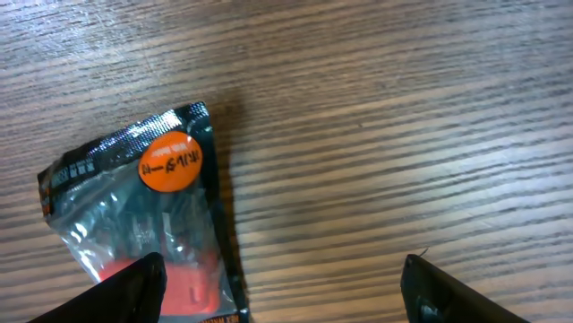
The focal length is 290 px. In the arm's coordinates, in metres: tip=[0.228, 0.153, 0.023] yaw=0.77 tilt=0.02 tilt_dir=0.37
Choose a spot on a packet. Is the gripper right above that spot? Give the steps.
Packet: at (132, 205)
Going straight down, the gripper lands at: (282, 204)
Error right in the picture ≈ -0.050 m
Error up in the picture ≈ 0.017 m
Picture right, in the arm's axes = (cos(yaw), sin(yaw)) = (cos(0.77), sin(0.77)) = (0.718, 0.696)
Picture up, in the arm's axes = (-sin(yaw), cos(yaw)) = (-0.696, 0.718)
Move = error right × picture right + error up × picture up = -0.050 × (0.718, 0.696) + 0.017 × (-0.696, 0.718) = (-0.048, -0.023) m
Goal = tip + move = (0.228, 0.153) + (-0.048, -0.023) = (0.180, 0.130) m
Distance to move = √((-0.048)² + (-0.023)²) = 0.053 m
Lined up (within 0.02 m)? 0.053 ≥ 0.02, so no
